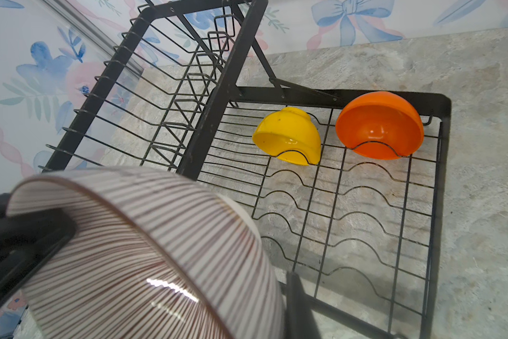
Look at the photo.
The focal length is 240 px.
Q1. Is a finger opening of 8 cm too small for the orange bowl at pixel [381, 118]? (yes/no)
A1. yes

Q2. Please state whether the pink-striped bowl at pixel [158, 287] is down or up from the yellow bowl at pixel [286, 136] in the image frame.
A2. down

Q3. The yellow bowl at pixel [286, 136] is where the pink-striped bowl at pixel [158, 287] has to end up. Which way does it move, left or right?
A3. right

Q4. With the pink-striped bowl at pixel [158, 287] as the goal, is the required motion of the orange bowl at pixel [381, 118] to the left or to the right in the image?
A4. left

